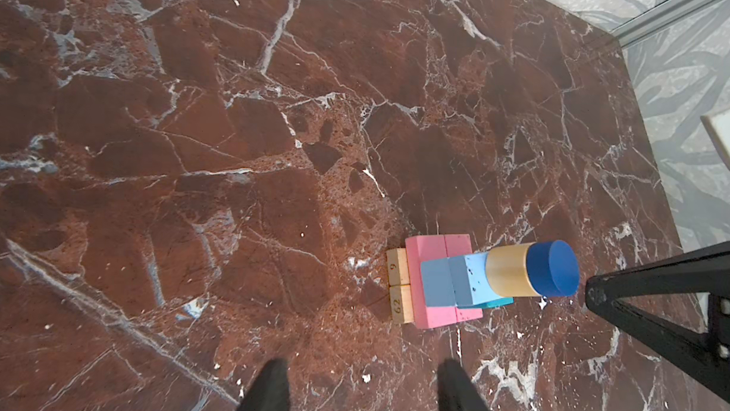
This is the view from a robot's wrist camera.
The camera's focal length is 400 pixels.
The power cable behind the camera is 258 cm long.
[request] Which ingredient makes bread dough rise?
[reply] Yeast
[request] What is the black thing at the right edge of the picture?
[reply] It is a black, open-framed part with a rounded tip, which looks like part of a gripper.
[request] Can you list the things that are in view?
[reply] There are pink, blue, teal and wood-coloured blocks, a tan and blue rounded piece, a reddish-brown marbled surface, a pale patterned area and dark gripper parts.
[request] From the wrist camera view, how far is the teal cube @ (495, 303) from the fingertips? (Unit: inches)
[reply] ~8.1 inches
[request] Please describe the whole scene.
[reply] A small group of colourful toy blocks sits on a reddish-brown surface with white marble-like veins. Black gripper parts reach in from the right, and blurry dark shapes show at the bottom edge. A pale patterned area is visible in the top right corner.
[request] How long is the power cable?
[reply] 258 cm
